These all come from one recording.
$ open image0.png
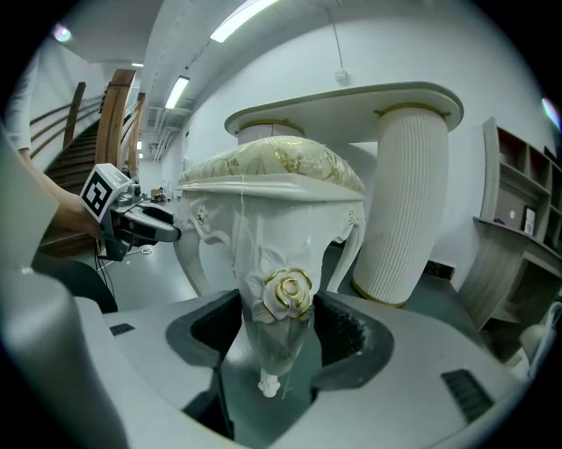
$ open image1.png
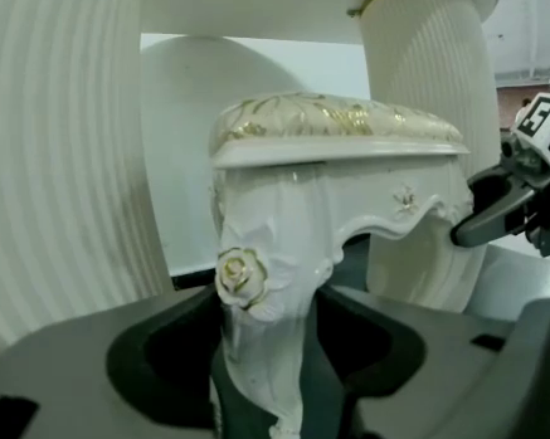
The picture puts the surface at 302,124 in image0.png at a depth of 60 centimeters.
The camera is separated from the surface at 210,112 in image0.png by 174 centimeters.
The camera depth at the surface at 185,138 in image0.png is 264 centimeters.
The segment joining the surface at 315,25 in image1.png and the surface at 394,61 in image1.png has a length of 21 centimeters.
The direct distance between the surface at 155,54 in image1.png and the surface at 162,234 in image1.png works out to 45 centimeters.
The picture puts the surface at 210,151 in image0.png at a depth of 188 centimeters.
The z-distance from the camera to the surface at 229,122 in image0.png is 57 centimeters.
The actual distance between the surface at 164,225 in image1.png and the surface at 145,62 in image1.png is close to 40 centimeters.
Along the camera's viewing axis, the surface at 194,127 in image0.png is 223 centimeters out.
